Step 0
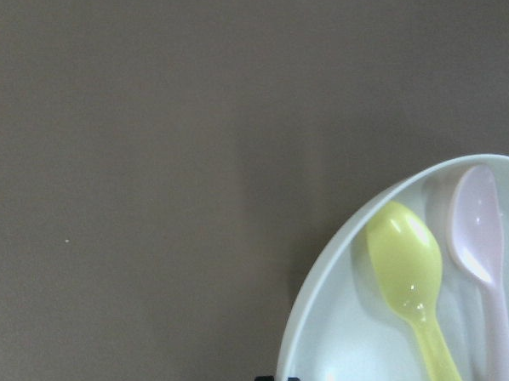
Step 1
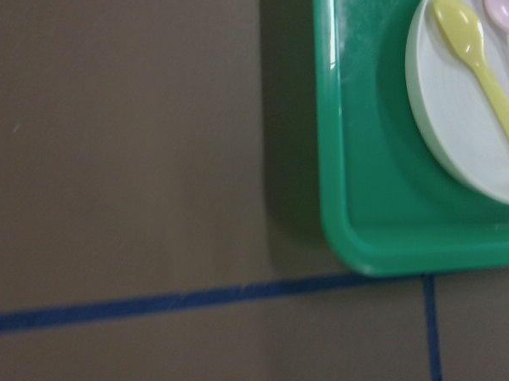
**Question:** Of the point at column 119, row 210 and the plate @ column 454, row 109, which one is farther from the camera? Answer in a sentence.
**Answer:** For the plate @ column 454, row 109 versus the point at column 119, row 210, the deeper object is the plate @ column 454, row 109.

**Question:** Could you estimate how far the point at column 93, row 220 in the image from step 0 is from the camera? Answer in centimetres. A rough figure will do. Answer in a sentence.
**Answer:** The point at column 93, row 220 in the image from step 0 is at a depth of 19 centimetres.

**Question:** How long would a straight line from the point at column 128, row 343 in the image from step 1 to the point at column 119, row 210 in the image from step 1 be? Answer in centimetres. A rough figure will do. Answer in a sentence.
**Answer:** The point at column 128, row 343 in the image from step 1 and the point at column 119, row 210 in the image from step 1 sit about 7 centimetres from each other.

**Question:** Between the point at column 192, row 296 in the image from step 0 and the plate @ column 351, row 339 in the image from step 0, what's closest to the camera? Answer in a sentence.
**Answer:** Between the point at column 192, row 296 in the image from step 0 and the plate @ column 351, row 339 in the image from step 0, the one more in the foreground is the plate @ column 351, row 339 in the image from step 0.

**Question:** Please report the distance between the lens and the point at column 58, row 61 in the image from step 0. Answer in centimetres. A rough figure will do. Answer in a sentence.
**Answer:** The point at column 58, row 61 in the image from step 0 is at a depth of 18 centimetres.

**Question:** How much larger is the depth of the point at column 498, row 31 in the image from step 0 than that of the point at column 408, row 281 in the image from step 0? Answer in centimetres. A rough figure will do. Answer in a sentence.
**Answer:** The depth gap between the point at column 408, row 281 in the image from step 0 and the farther point at column 498, row 31 in the image from step 0 is 4 centimetres.

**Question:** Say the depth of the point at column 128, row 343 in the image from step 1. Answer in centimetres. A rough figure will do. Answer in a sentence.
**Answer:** From the lens, the point at column 128, row 343 in the image from step 1 is about 22 centimetres away.

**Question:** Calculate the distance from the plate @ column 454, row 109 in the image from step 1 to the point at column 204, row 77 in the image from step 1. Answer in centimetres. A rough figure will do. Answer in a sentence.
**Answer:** The real-world distance between the plate @ column 454, row 109 in the image from step 1 and the point at column 204, row 77 in the image from step 1 is approximately 17 centimetres.

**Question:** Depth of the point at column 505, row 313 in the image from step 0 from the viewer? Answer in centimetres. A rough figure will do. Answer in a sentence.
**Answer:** From the lens, the point at column 505, row 313 in the image from step 0 is about 19 centimetres away.

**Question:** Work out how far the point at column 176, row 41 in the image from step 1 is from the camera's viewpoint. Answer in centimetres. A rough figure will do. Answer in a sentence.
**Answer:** Along the camera's viewing axis, the point at column 176, row 41 in the image from step 1 is 23 centimetres out.

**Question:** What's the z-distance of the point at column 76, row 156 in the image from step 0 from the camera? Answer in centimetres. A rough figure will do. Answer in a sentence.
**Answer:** Relative to the camera, the point at column 76, row 156 in the image from step 0 sits at a depth of 18 centimetres.

